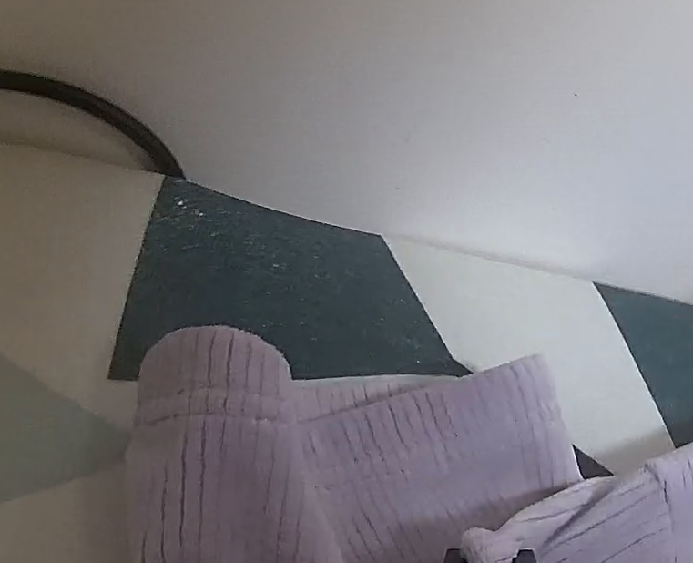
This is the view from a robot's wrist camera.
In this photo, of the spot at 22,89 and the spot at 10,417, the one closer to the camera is the spot at 10,417.
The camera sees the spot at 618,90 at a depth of 0.217 meters.
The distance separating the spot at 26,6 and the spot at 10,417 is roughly 0.116 meters.
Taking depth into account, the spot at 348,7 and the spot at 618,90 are 0.096 meters apart.
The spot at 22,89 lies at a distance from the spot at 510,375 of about 0.175 meters.
